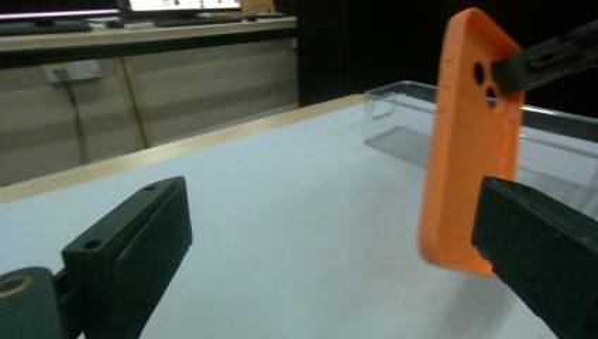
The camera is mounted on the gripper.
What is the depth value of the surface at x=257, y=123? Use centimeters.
About 56.7 centimeters from the camera.
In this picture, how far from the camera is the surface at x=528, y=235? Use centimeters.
Around 7.1 centimeters.
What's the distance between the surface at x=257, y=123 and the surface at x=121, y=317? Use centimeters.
Roughly 52.1 centimeters.
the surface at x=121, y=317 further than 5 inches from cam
no
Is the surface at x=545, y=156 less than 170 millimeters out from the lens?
no
